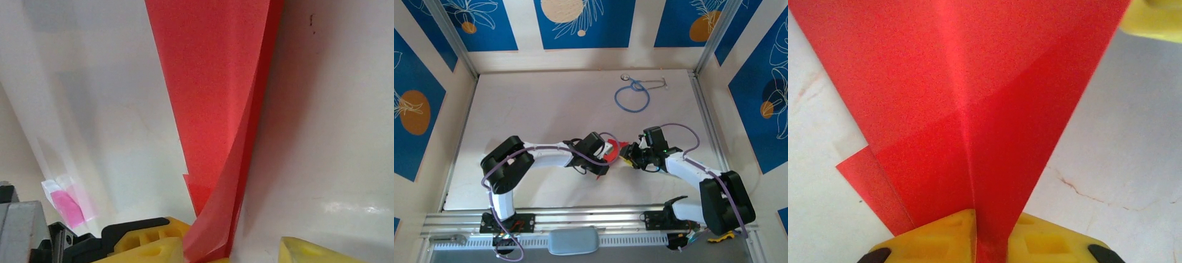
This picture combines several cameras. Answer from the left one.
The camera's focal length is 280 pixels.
**Question:** Find the gripper displacement, left-right and up-down in the camera view, that aligns it with the plane at (214,86). I need it in mm.
**Answer:** The offset is 8 millimetres to the left and 40 millimetres up.

**Question:** Along the direction of approach, how far does the plane at (214,86) lie ahead of the tips (mm)?
**Answer:** Approx. 61 millimetres.

